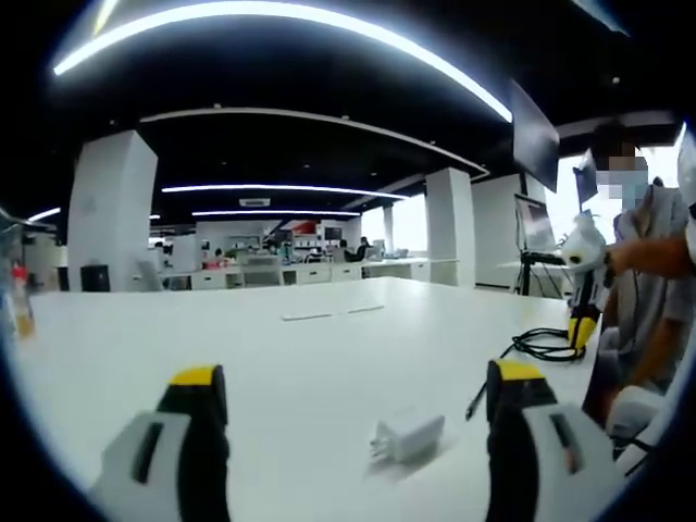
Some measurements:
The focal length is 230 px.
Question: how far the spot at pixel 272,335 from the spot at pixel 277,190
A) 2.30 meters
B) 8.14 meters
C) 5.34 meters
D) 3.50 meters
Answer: C

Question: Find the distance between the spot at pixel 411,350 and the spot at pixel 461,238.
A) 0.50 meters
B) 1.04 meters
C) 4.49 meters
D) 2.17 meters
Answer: C

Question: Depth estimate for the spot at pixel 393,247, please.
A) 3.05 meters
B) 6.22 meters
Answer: B

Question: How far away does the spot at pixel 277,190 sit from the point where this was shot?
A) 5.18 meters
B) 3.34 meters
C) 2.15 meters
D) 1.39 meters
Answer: A

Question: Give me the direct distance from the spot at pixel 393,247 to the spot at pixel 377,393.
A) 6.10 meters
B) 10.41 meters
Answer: A

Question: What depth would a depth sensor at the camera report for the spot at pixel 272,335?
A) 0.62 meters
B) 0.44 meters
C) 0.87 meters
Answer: B

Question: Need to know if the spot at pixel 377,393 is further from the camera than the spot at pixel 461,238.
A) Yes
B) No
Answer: B

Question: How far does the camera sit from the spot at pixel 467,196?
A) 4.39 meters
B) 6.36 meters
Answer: A

